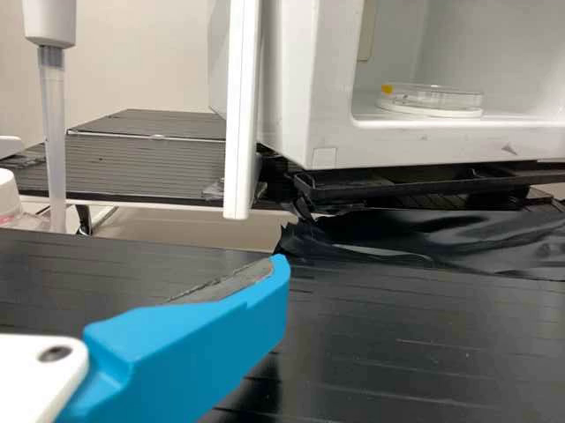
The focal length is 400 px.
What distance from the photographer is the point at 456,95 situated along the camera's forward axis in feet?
1.178

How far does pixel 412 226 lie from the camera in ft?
1.000

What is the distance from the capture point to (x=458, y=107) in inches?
14.08

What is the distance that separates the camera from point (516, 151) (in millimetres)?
339

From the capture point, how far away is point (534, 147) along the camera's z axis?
344 millimetres

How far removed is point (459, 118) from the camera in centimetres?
34.1

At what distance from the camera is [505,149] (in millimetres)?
334

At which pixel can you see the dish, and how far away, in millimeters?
(434, 96), 360 millimeters

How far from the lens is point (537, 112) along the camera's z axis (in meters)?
0.394
